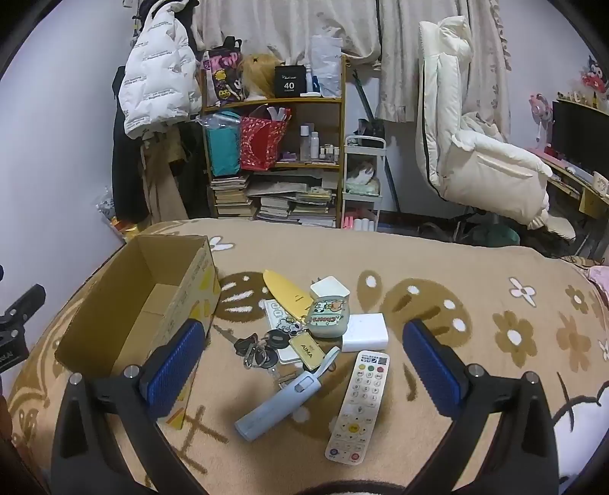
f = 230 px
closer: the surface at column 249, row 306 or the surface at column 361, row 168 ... the surface at column 249, row 306
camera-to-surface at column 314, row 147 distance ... 112.4cm
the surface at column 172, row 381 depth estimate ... 6.7cm
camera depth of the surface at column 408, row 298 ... 36.6cm
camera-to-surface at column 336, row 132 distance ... 118.2cm
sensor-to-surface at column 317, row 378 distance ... 25.3cm
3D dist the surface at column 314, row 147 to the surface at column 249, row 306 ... 99.9cm
